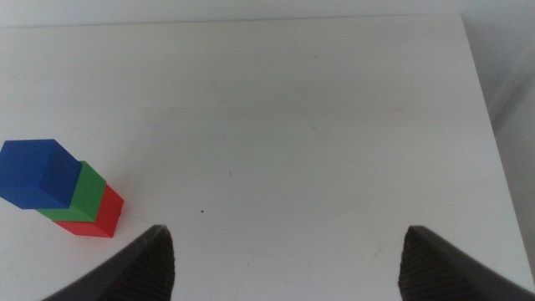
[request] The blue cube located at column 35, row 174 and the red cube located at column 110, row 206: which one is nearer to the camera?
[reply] the blue cube
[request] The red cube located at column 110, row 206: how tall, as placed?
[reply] 0.045 m
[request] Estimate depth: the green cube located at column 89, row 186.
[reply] 0.410 m
